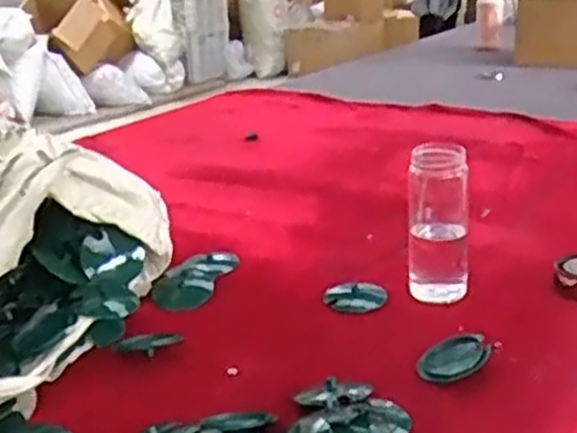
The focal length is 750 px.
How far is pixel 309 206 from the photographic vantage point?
1261 millimetres

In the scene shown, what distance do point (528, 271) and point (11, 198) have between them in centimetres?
59.4

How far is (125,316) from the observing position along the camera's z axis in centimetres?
89.3

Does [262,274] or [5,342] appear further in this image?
[262,274]

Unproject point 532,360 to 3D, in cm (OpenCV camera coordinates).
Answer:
(25.6, 15.1, 77.5)

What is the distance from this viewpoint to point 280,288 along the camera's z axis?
98.3 cm

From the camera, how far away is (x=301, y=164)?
1.57 m

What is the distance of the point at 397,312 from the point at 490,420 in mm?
205

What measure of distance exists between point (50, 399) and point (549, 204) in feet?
2.32

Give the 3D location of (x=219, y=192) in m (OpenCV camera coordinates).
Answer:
(-0.124, -0.044, 1.356)

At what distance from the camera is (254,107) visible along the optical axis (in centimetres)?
190.3

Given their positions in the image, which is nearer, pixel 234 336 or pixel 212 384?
pixel 212 384

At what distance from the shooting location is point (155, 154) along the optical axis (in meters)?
1.62

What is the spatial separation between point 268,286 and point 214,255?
120 mm

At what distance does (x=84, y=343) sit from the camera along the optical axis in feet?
2.79

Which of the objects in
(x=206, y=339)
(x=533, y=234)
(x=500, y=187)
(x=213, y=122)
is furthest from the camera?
(x=213, y=122)

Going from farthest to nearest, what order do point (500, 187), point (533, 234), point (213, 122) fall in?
point (213, 122) → point (500, 187) → point (533, 234)

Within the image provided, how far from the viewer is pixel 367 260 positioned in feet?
3.26

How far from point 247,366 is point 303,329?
0.10 meters

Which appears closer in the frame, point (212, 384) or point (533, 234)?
point (212, 384)

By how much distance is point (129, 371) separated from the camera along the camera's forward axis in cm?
79.4

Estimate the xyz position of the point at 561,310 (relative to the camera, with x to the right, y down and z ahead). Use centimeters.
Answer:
(31.2, 10.8, 84.2)

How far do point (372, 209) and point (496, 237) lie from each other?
0.744 feet
